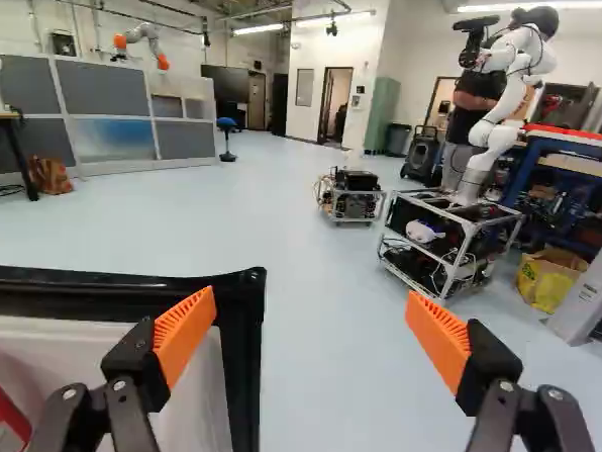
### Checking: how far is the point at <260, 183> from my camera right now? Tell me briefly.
The distance between the lens and the point at <260, 183> is 3.269m.

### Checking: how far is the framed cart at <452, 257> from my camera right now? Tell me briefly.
The distance between the lens and the framed cart at <452, 257> is 1.228m.

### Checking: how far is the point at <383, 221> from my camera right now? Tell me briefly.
The distance between the lens and the point at <383, 221> is 2.430m.

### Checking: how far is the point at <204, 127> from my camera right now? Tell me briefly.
The distance between the lens and the point at <204, 127> is 3.718m.

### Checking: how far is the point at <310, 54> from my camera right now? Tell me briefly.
The distance between the lens and the point at <310, 54> is 7.214m.

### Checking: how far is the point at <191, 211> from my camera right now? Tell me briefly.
The distance between the lens and the point at <191, 211> is 2.268m.

